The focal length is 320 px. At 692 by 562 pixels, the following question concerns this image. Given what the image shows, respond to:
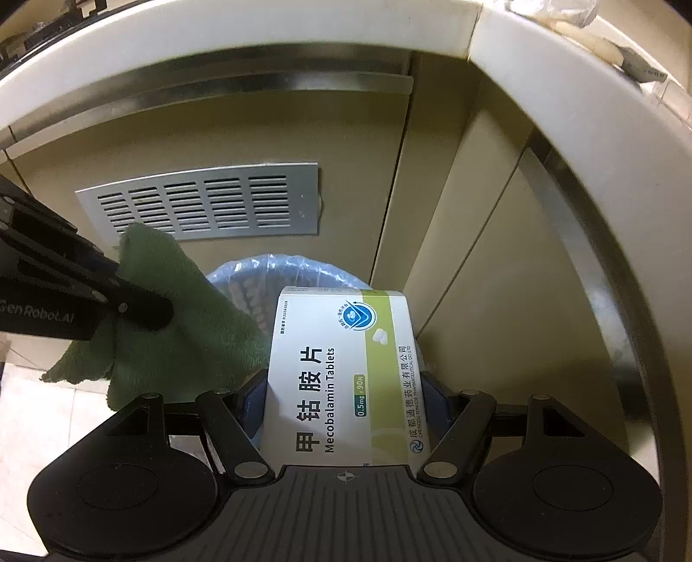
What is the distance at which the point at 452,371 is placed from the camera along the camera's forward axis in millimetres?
240

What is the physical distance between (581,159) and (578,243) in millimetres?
38

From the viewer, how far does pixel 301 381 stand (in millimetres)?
119

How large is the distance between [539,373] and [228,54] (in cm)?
24.1

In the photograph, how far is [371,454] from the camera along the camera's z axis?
0.101 meters

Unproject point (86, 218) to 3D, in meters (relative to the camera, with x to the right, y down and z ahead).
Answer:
(-0.248, -0.078, 0.236)

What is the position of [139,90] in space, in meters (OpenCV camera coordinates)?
(-0.132, -0.136, 0.148)

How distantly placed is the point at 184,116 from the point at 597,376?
268mm

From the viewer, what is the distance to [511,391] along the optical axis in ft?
0.522

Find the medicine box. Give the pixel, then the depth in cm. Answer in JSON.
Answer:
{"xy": [346, 376], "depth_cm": 12.1}

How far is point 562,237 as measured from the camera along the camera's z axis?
4.43 inches

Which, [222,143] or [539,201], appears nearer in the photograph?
[539,201]

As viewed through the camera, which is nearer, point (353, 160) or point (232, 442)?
point (232, 442)

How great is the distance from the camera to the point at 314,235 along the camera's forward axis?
290 mm

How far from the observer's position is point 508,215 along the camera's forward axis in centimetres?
15.7

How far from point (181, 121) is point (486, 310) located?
238 millimetres

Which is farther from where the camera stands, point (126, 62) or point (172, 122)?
point (172, 122)

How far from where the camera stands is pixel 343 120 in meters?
0.194
